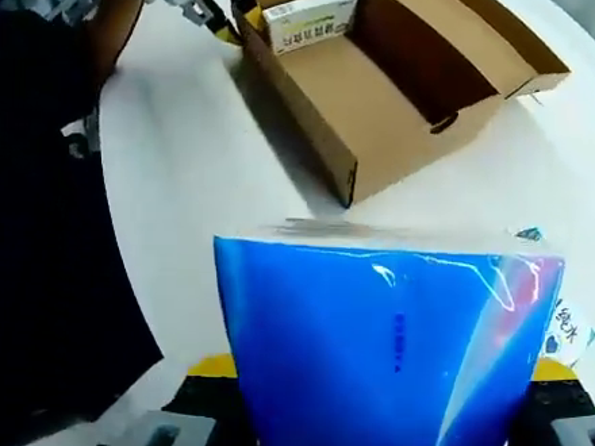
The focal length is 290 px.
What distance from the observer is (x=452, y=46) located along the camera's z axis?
202 mm

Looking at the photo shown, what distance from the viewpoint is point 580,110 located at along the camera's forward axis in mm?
272

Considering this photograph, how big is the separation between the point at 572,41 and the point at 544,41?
0.553 feet

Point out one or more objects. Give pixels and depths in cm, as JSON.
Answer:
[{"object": "blue soft pack", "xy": [384, 372], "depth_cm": 5.5}]

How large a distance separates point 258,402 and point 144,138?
34.4 cm

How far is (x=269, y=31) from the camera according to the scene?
28.3 cm

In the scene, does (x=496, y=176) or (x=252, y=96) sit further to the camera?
(x=252, y=96)

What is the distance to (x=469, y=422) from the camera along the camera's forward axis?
0.051 meters

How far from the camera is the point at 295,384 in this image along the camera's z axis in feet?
0.198

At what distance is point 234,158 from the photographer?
286 mm

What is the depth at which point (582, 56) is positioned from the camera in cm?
31.7

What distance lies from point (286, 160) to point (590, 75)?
0.663 m

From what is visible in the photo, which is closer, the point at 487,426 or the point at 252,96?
the point at 487,426

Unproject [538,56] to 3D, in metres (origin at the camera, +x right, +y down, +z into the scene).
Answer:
(0.280, -0.218, 0.213)

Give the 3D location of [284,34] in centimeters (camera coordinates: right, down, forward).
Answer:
(-3.0, -22.8, 29.6)

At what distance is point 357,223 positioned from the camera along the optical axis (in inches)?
9.93

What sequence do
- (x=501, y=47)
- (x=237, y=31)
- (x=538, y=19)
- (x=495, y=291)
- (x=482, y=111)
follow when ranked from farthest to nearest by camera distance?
1. (x=538, y=19)
2. (x=237, y=31)
3. (x=501, y=47)
4. (x=482, y=111)
5. (x=495, y=291)

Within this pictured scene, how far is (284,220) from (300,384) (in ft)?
0.671
